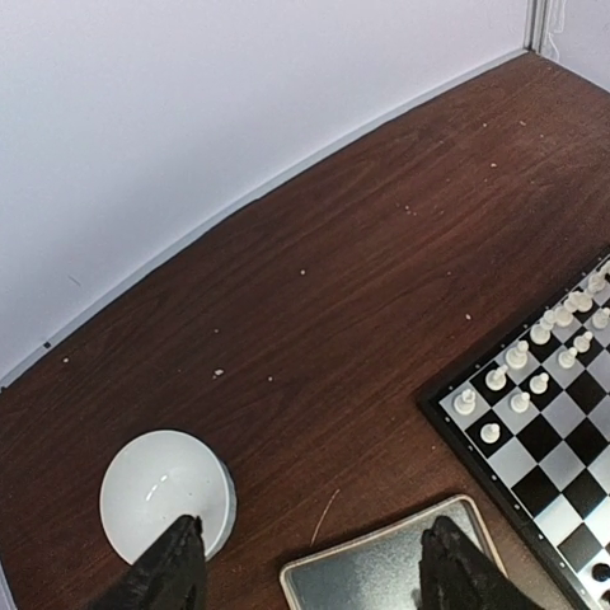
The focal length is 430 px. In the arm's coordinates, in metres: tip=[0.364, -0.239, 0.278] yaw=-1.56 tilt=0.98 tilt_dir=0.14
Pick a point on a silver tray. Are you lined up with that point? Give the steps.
Silver tray: at (369, 572)
Spot straight below the gripper: (375, 546)
Error right in the picture ≈ -0.005 m
Error up in the picture ≈ -0.021 m
Picture right, in the arm's axes = (cos(yaw), sin(yaw)) = (cos(-1.56), sin(-1.56)) = (0.011, -1.000)
Picture up, in the arm's axes = (-sin(yaw), cos(yaw)) = (1.000, 0.011)
Move = error right × picture right + error up × picture up = -0.005 × (0.011, -1.000) + (-0.021) × (1.000, 0.011) = (-0.021, 0.005) m
New position = tip + move = (0.364, -0.239) + (-0.021, 0.005) = (0.343, -0.234) m
Distance to move = √((-0.021)² + 0.005²) = 0.022 m
Lined up (within 0.02 m)? 0.022 ≥ 0.02, so no
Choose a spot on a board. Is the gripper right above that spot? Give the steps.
Board: at (572, 464)
Spot straight below the gripper: (375, 546)
Error right in the picture ≈ 0.171 m
Error up in the picture ≈ 0.048 m
Picture right, in the arm's axes = (cos(yaw), sin(yaw)) = (cos(-1.56), sin(-1.56)) = (0.011, -1.000)
Picture up, in the arm's axes = (-sin(yaw), cos(yaw)) = (1.000, 0.011)
Move = error right × picture right + error up × picture up = 0.171 × (0.011, -1.000) + 0.048 × (1.000, 0.011) = (0.050, -0.170) m
New position = tip + move = (0.364, -0.239) + (0.050, -0.170) = (0.414, -0.409) m
Distance to move = √(0.050² + (-0.170)²) = 0.177 m
Lined up (within 0.02 m)? 0.177 ≥ 0.02, so no
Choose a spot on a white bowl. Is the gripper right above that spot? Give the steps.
White bowl: at (165, 475)
Spot straight below the gripper: (375, 546)
Error right in the picture ≈ -0.177 m
Error up in the picture ≈ 0.057 m
Picture right, in the arm's axes = (cos(yaw), sin(yaw)) = (cos(-1.56), sin(-1.56)) = (0.011, -1.000)
Picture up, in the arm's axes = (-sin(yaw), cos(yaw)) = (1.000, 0.011)
Move = error right × picture right + error up × picture up = -0.177 × (0.011, -1.000) + 0.057 × (1.000, 0.011) = (0.055, 0.178) m
New position = tip + move = (0.364, -0.239) + (0.055, 0.178) = (0.419, -0.061) m
Distance to move = √(0.055² + 0.178²) = 0.186 m
Lined up (within 0.02 m)? 0.186 ≥ 0.02, so no
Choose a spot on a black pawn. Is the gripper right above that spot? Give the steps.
Black pawn: at (604, 572)
Spot straight below the gripper: (375, 546)
Error right in the picture ≈ 0.187 m
Error up in the picture ≈ -0.048 m
Picture right, in the arm's axes = (cos(yaw), sin(yaw)) = (cos(-1.56), sin(-1.56)) = (0.011, -1.000)
Picture up, in the arm's axes = (-sin(yaw), cos(yaw)) = (1.000, 0.011)
Move = error right × picture right + error up × picture up = 0.187 × (0.011, -1.000) + (-0.048) × (1.000, 0.011) = (-0.046, -0.188) m
New position = tip + move = (0.364, -0.239) + (-0.046, -0.188) = (0.318, -0.427) m
Distance to move = √((-0.046)² + (-0.188)²) = 0.194 m
Lined up (within 0.02 m)? 0.194 ≥ 0.02, so no
